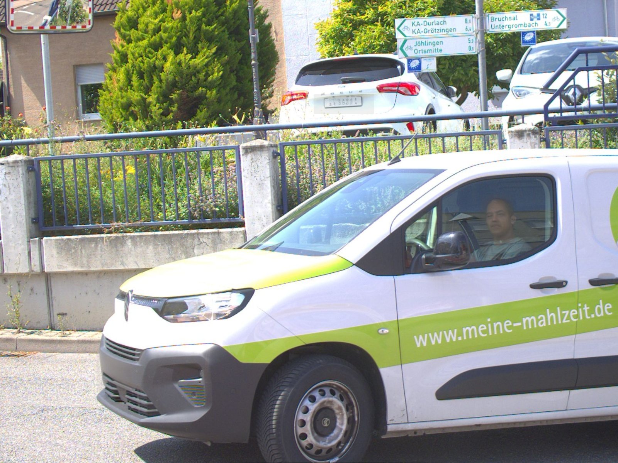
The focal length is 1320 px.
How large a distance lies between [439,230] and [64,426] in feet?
10.2

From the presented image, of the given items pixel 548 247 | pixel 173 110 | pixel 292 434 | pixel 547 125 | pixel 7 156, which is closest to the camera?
pixel 292 434

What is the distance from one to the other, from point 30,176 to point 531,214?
677 centimetres

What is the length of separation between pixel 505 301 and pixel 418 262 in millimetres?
545

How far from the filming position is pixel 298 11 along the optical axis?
33.5 meters

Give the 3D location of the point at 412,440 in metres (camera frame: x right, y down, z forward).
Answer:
(0.59, 1.17, 7.49)

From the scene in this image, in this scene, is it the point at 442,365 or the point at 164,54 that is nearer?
the point at 442,365

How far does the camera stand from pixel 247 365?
686 centimetres

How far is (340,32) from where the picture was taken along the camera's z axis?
26.9 m

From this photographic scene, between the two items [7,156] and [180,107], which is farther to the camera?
[180,107]

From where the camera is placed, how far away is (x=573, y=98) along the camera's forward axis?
484 inches

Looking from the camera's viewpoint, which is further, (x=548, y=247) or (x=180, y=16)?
(x=180, y=16)

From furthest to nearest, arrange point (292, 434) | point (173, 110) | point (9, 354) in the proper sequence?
point (173, 110) > point (9, 354) > point (292, 434)

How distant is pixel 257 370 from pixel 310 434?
0.44 m

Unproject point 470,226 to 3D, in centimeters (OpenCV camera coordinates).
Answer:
(89, -3, 728)

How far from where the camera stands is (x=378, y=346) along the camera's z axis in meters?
7.01

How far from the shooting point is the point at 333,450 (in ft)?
22.4

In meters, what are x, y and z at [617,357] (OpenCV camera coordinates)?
(1.75, 0.71, 7.48)

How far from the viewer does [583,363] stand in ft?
24.4

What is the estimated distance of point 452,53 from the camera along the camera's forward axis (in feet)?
44.2

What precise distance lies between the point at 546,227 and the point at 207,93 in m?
21.5

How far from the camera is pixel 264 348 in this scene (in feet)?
22.4

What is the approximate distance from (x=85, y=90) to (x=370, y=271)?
96.7ft
